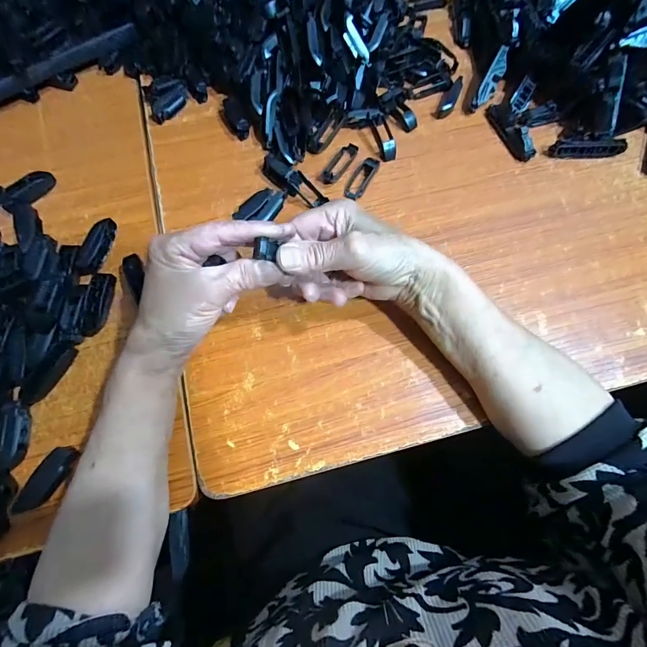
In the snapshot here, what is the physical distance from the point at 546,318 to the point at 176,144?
0.423m

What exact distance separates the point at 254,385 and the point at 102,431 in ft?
0.388

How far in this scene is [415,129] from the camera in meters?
0.422

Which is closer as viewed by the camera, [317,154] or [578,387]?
[578,387]

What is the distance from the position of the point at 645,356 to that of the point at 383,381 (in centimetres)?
24.1

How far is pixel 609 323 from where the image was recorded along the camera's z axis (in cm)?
35.4

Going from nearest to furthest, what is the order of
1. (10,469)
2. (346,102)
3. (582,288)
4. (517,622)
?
(517,622) < (10,469) < (582,288) < (346,102)

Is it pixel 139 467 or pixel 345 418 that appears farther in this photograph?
pixel 345 418

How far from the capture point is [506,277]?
36.5 cm

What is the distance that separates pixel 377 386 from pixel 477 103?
34.1 cm

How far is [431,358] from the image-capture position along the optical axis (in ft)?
1.099

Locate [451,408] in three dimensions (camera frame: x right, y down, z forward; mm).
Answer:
(112, 74, 326)

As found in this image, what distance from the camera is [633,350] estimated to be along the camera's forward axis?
0.343 m

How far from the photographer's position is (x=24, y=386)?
1.062ft

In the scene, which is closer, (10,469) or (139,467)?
(139,467)

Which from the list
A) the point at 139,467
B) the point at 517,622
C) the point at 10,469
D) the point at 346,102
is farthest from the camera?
the point at 346,102

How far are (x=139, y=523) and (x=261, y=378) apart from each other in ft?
0.449

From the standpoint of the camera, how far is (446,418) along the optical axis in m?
0.323

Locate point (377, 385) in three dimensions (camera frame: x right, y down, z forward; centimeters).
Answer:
(4.8, 5.5, 33.2)

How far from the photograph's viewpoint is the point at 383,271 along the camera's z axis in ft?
0.898

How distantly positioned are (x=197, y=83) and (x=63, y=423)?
382mm

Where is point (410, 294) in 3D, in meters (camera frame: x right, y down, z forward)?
(0.070, -0.023, 0.302)

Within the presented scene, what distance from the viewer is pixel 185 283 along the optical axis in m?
0.267
